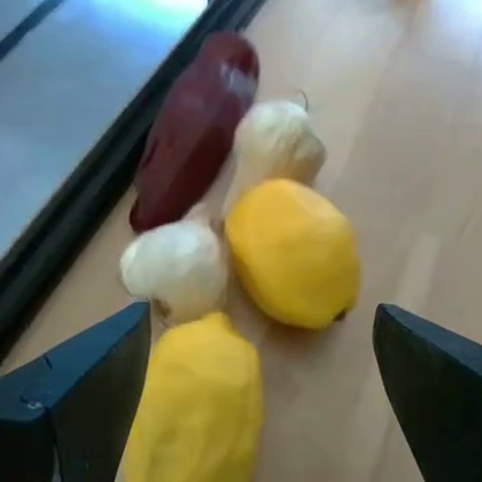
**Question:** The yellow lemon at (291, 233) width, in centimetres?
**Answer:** 4.9

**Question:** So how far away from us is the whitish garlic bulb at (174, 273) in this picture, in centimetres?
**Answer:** 16.7

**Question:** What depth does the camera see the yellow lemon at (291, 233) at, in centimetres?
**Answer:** 16.8

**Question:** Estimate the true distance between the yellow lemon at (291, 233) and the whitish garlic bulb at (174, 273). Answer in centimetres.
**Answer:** 4.8

